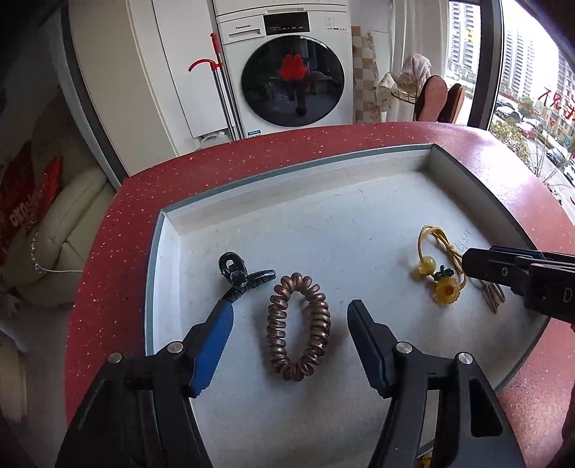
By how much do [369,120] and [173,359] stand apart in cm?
136.2

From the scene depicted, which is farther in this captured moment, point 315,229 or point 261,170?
point 261,170

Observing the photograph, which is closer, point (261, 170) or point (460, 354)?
point (460, 354)

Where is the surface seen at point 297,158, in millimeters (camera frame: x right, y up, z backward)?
(8, 106, -252)

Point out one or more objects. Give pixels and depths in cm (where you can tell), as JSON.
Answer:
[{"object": "white washing machine", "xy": [288, 72], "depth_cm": 78.4}, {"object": "red-handled mop", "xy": [219, 83], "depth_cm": 63.8}, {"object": "window", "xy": [532, 108]}, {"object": "sunflower charm", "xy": [447, 291], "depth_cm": 11.9}, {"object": "shallow grey-white tray", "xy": [169, 230], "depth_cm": 16.9}, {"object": "copper spiral hair tie", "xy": [298, 328]}]

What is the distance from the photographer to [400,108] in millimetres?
925

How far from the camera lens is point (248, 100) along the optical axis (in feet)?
2.874

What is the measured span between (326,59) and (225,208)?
103.0 cm

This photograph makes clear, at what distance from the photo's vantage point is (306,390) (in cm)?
10.6

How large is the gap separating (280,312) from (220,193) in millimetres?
109

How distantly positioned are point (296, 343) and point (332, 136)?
0.269m

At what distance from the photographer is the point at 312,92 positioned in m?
0.880

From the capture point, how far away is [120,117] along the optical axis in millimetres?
540

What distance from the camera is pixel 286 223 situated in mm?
182

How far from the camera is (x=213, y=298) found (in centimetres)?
14.8

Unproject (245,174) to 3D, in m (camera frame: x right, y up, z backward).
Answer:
(-0.051, 0.082, -0.243)

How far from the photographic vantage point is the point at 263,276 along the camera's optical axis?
14.0 centimetres

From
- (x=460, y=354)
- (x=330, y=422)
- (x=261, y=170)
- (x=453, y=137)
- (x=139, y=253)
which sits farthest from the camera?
(x=453, y=137)
